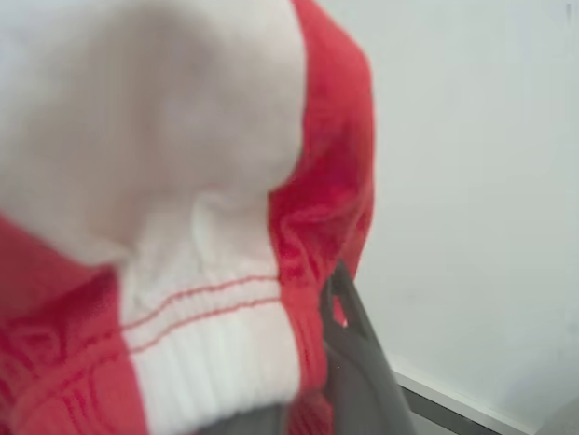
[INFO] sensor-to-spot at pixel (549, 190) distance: 48.6 centimeters.
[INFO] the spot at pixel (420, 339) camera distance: 63.2 centimeters.
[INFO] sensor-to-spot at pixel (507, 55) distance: 47.2 centimeters.
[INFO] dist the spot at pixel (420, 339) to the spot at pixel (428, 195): 21.7 centimeters.
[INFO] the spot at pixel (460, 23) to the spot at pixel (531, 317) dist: 36.0 centimeters.
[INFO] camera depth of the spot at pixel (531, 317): 53.6 centimeters.
